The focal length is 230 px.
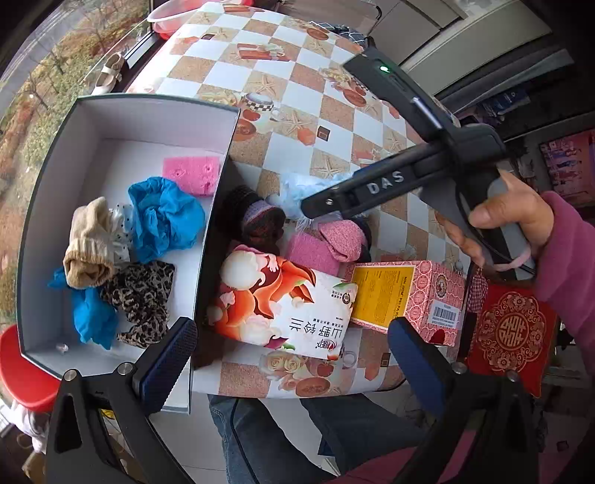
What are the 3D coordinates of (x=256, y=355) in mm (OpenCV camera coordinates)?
(-45, 127, 264)

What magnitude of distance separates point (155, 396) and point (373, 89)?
7.61 inches

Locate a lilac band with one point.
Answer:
(253, 210)

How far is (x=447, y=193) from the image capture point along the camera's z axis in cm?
13.2

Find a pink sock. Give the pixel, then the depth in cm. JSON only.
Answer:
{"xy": [342, 238], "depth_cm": 27.1}

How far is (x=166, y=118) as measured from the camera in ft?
0.624

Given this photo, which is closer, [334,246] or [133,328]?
[133,328]

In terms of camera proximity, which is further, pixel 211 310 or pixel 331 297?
pixel 331 297

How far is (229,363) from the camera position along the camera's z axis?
252 millimetres

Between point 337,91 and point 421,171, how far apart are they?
338 millimetres

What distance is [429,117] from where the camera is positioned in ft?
0.328

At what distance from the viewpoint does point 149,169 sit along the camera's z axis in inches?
9.17

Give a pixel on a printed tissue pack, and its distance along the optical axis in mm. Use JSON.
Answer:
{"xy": [283, 305], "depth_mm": 215}

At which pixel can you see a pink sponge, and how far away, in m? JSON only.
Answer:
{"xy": [192, 175], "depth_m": 0.234}

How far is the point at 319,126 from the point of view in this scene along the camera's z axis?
0.320 meters

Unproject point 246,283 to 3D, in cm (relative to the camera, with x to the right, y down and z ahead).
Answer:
(-4.2, 2.7, 20.6)

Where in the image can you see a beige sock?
(87, 248)

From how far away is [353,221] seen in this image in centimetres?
28.0

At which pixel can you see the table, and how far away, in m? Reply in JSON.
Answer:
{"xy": [283, 93], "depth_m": 0.304}

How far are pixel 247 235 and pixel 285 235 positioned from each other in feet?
0.272

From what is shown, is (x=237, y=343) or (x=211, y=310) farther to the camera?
(x=237, y=343)

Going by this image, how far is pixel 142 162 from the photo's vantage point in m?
0.230

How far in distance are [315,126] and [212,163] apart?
0.178 m
